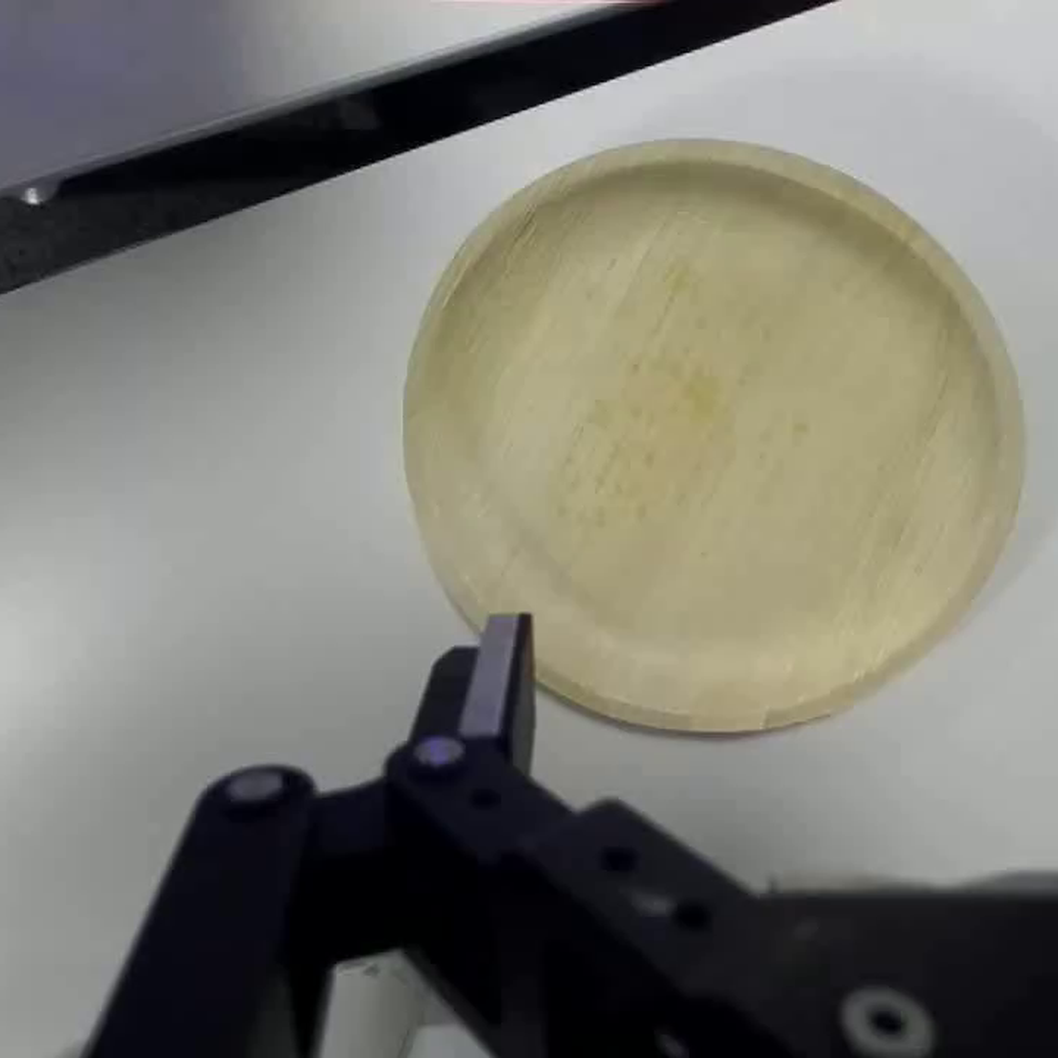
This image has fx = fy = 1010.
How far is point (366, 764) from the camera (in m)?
0.52
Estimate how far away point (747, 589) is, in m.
0.45
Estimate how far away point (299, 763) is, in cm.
52.8
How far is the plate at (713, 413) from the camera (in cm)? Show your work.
Real size ~ 25.7 cm
Edges: (404, 436), (1021, 436)
Apparent size = 1021 - 404 = 617 px
Distance = focal length * real size / apparent size = 1010 * 25.7 / 617 = 42.1 cm
